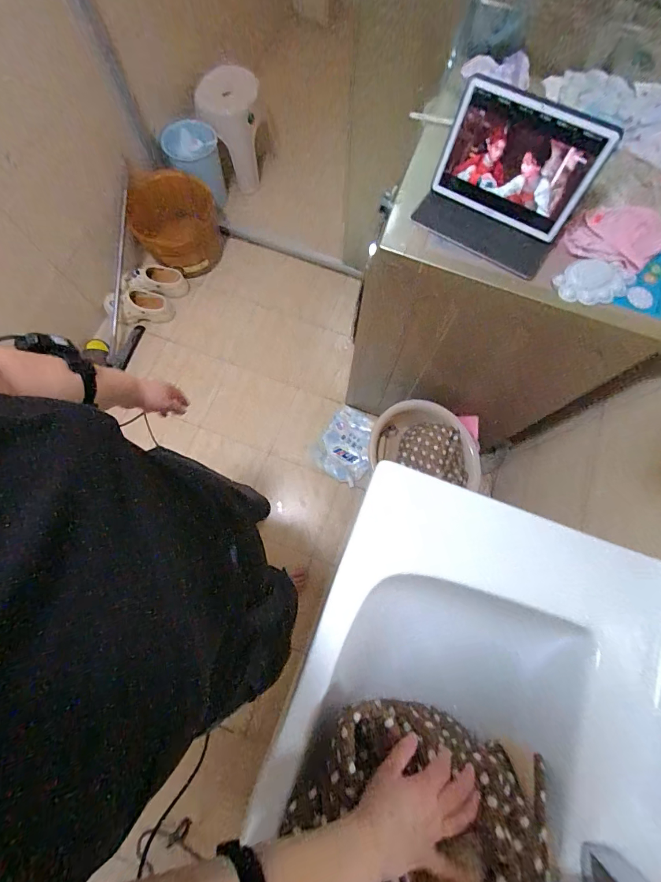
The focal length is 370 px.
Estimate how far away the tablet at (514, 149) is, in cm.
64.9
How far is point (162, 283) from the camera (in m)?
1.54
